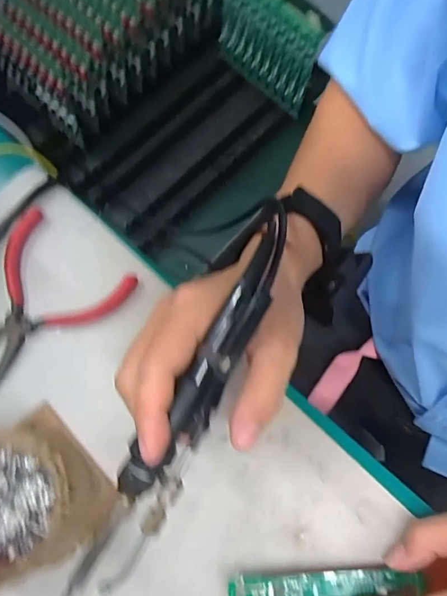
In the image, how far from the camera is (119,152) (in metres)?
0.647

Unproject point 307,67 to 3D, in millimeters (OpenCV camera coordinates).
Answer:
(115, -300, 577)

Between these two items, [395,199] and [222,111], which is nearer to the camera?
[395,199]

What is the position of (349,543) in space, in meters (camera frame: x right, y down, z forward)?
(0.083, 0.162, 0.244)

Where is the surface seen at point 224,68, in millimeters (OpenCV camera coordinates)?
(6, -345, 683)

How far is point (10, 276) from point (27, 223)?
1.60 inches

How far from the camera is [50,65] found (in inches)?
23.38

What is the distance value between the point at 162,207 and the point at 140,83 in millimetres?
192

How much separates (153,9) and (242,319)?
1.866 feet

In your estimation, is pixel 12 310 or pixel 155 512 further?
pixel 12 310

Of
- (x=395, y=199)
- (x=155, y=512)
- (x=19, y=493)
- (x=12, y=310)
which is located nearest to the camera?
(x=155, y=512)

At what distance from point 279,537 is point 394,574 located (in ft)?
0.244

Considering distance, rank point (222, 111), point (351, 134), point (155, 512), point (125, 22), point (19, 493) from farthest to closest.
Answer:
1. point (222, 111)
2. point (125, 22)
3. point (351, 134)
4. point (19, 493)
5. point (155, 512)

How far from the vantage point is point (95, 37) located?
1.884 ft

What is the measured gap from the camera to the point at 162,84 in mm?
682

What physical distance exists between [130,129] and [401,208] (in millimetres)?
424

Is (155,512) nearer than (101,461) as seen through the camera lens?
Yes

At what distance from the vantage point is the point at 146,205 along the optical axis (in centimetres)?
62.4

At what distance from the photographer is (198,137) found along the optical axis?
0.661 metres

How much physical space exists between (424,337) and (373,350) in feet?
0.346

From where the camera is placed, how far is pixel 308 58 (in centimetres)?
56.9

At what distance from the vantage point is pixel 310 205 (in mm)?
298

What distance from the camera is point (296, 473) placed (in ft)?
0.846
